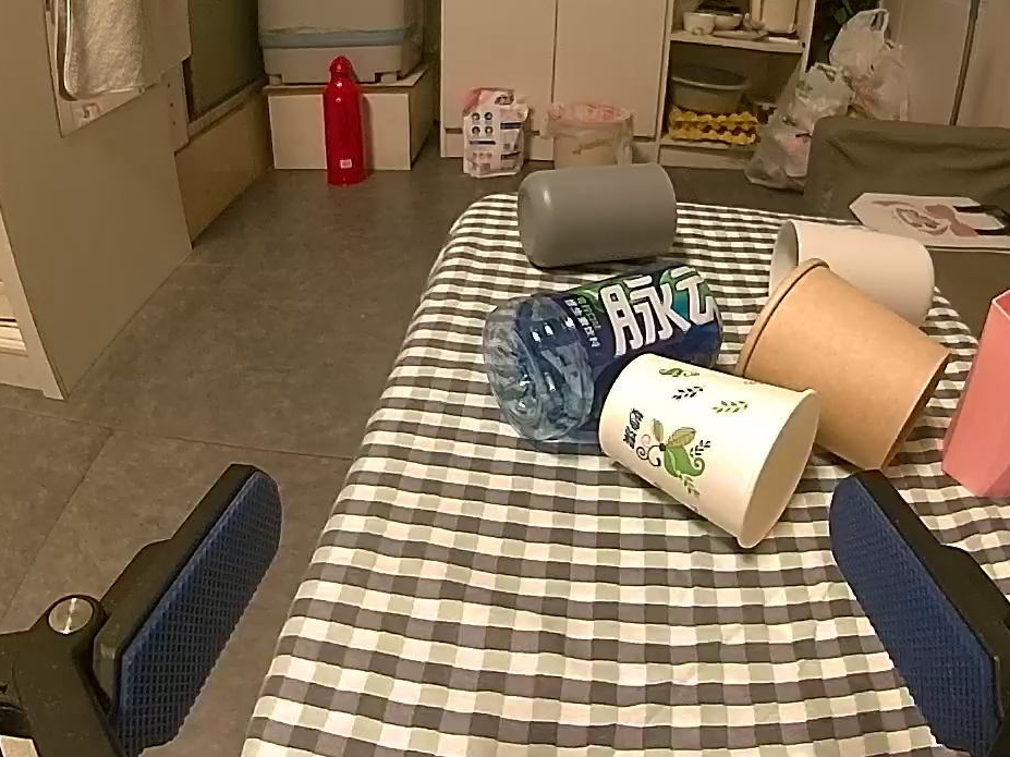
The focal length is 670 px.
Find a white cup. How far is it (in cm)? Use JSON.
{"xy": [726, 443], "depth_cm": 25.1}
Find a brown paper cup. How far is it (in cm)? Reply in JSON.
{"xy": [823, 336], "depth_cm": 29.8}
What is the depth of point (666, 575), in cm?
25.6
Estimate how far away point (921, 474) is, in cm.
30.6
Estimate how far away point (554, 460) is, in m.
0.32
